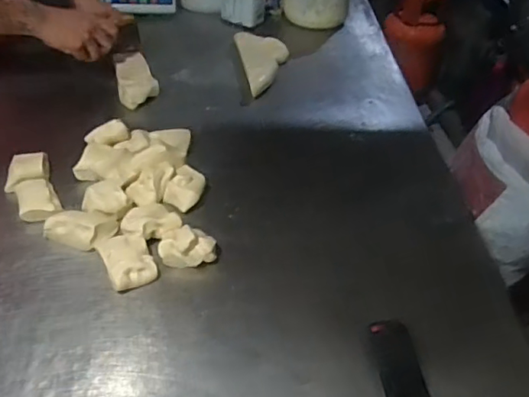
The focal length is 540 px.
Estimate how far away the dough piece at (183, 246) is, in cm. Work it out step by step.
Edges: (157, 246), (216, 246)
Real size ≈ 7.6 cm
Size in the image = 216 - 157 = 59 px
Depth = focal length · real size / size in the image = 540 · 7.6 / 59 = 69.6 cm
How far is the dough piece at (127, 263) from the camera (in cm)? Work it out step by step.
Edges: (117, 235), (139, 287)
Real size ≈ 7.2 cm
Size in the image = √((139 - 117)² + (287 - 235)²) = 56 px
Depth = focal length · real size / size in the image = 540 · 7.2 / 56 = 69.4 cm
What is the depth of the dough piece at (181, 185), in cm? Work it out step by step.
Edges: (195, 170), (174, 207)
Real size ≈ 6.3 cm
Size in the image = √((195 - 174)² + (207 - 170)²) = 43 px
Depth = focal length · real size / size in the image = 540 · 6.3 / 43 = 79.1 cm
